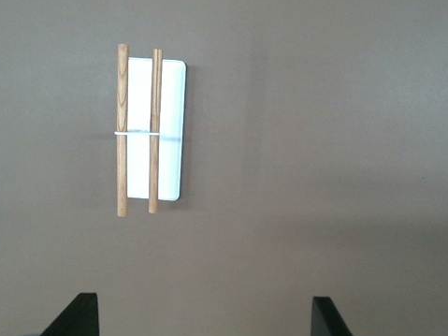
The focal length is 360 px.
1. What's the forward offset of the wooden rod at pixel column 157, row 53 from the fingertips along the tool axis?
approx. 369 mm
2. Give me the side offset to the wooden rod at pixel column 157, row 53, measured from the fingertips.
91 mm left
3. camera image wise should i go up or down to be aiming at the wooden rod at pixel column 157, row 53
up
